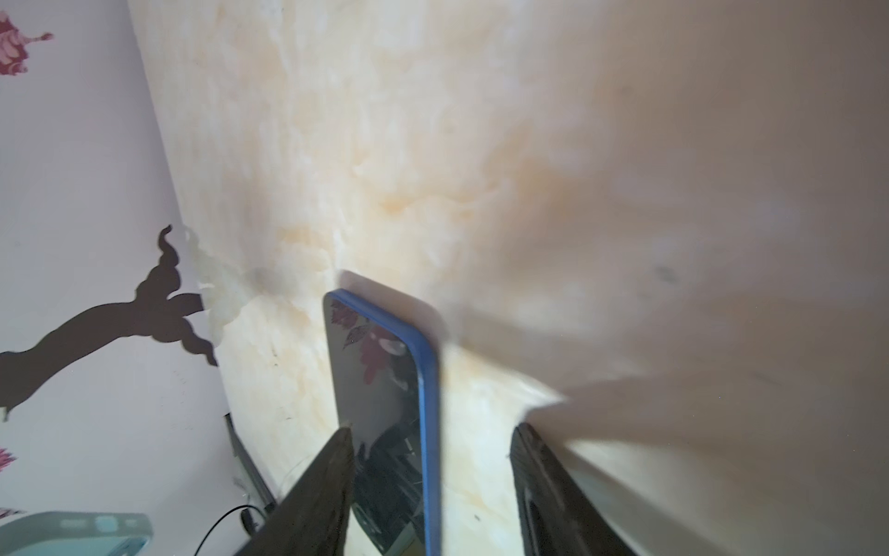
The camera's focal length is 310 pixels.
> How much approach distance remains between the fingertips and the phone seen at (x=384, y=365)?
approximately 3.3 cm
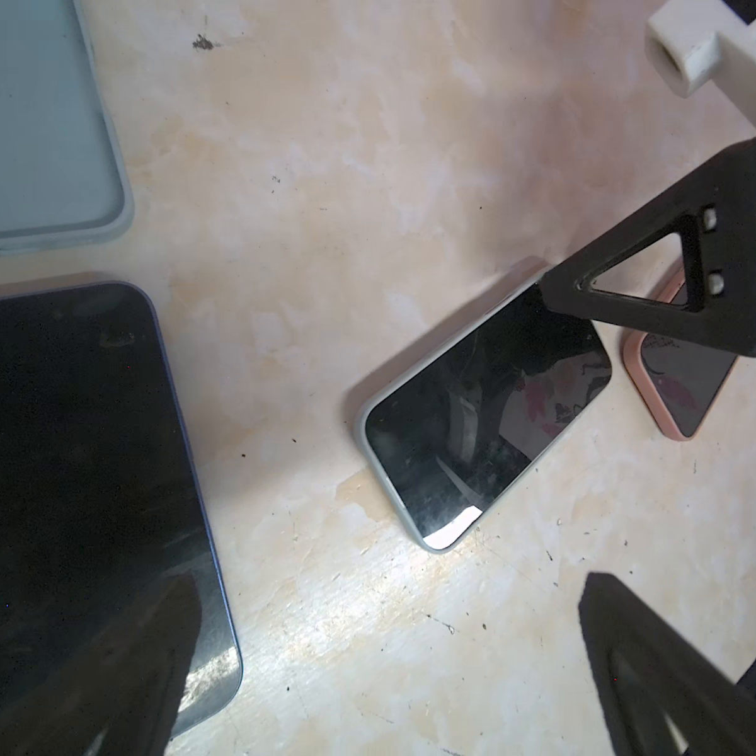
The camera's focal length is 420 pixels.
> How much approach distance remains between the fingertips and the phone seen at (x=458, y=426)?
approximately 10.3 cm
